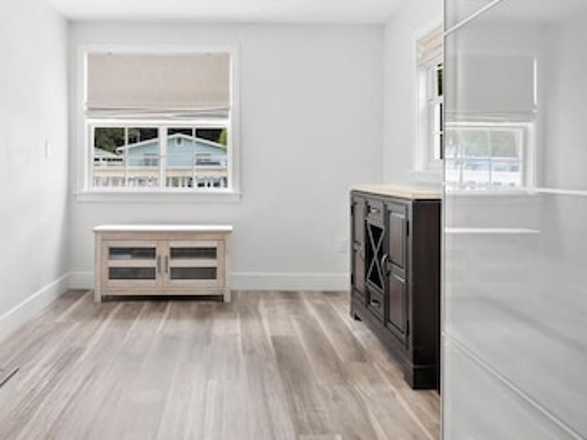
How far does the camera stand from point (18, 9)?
13.3 ft

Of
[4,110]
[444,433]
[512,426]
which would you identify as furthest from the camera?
[4,110]

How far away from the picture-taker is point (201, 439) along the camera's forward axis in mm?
2540

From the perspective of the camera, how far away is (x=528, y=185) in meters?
1.66

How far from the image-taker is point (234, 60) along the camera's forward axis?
5.56 m

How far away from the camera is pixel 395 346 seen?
11.7 feet

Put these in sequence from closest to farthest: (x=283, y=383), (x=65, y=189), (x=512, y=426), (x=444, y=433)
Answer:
(x=512, y=426) < (x=444, y=433) < (x=283, y=383) < (x=65, y=189)

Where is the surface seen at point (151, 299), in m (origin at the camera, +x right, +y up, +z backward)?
(-1.26, -0.69, -5.17)

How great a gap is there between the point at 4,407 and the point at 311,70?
13.3 feet

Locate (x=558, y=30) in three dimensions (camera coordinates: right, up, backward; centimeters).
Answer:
(63, 46, -149)

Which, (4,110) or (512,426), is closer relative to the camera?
(512,426)

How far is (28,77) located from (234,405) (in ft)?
9.80

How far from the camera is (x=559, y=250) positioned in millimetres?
1531

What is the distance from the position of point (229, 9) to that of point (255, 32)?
58cm

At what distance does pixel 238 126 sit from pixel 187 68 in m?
0.74

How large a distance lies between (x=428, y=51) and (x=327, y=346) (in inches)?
88.9

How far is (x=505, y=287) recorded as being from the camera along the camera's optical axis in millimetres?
1792

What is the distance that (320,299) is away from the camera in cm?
543

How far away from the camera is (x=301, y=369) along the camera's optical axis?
3512 mm

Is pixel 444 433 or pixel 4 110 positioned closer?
pixel 444 433

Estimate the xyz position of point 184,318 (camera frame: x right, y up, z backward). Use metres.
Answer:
(-0.86, -0.76, -4.60)

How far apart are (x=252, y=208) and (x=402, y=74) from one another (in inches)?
71.9

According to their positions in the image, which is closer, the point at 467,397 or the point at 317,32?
the point at 467,397
